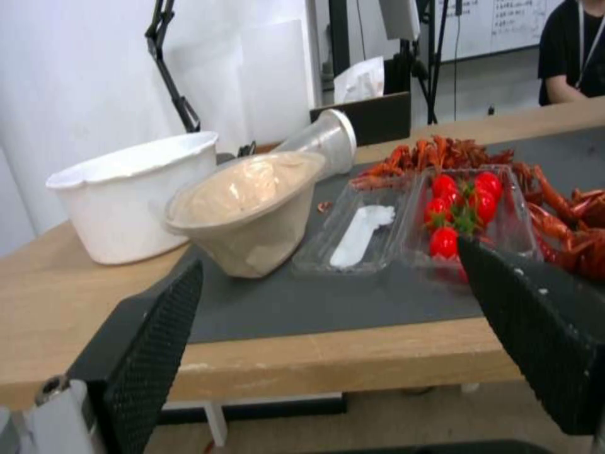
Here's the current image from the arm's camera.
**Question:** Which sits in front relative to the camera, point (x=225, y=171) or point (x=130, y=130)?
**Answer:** point (x=225, y=171)

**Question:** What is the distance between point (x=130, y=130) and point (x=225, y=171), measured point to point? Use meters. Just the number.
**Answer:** 0.634

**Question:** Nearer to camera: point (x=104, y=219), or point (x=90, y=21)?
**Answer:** point (x=104, y=219)

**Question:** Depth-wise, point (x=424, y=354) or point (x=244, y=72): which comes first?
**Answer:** point (x=424, y=354)

